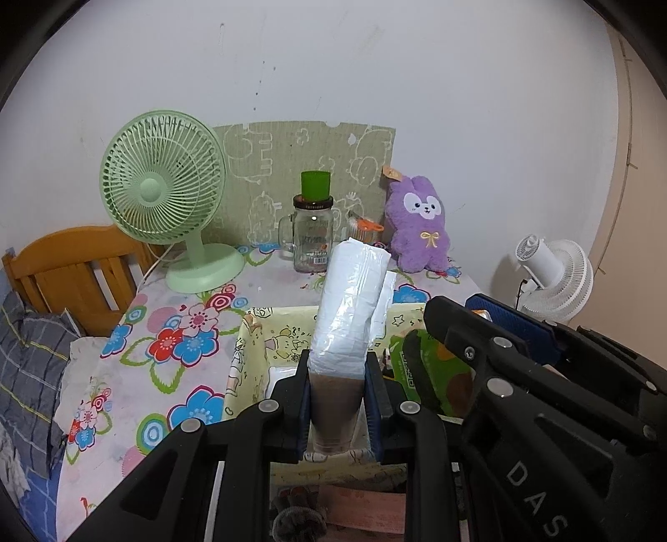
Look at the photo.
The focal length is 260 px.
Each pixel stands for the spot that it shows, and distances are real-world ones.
[INFO] the point at (139, 389) ↔ the point at (141, 182) distance: 28.0 centimeters
[INFO] the point at (271, 442) ↔ the point at (213, 189) distance: 35.9 centimeters
[INFO] the point at (198, 351) ↔ the point at (227, 90) distance: 50.2 centimeters
[INFO] the point at (141, 182) depth (from camera): 25.2 centimeters
[INFO] nearer item, the point at (156, 146) vs the point at (227, 90): The point at (156, 146)
[INFO] viewer distance to the point at (213, 189): 32.1 centimeters
